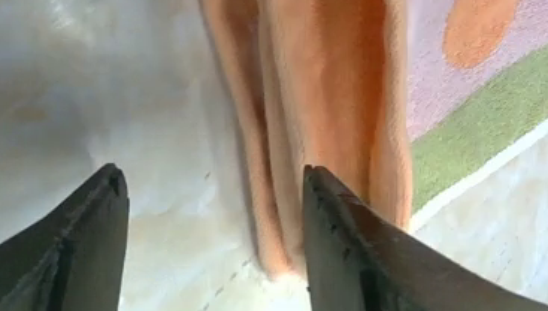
* **point (526, 207) camera distance:** 12.4 in
* **point (294, 193)–point (509, 214) distance:** 6.4 in
* **depth difference (point (538, 23) farther than point (297, 211)):** 1.7 in
* **distant one of point (173, 20), point (509, 214):** point (509, 214)
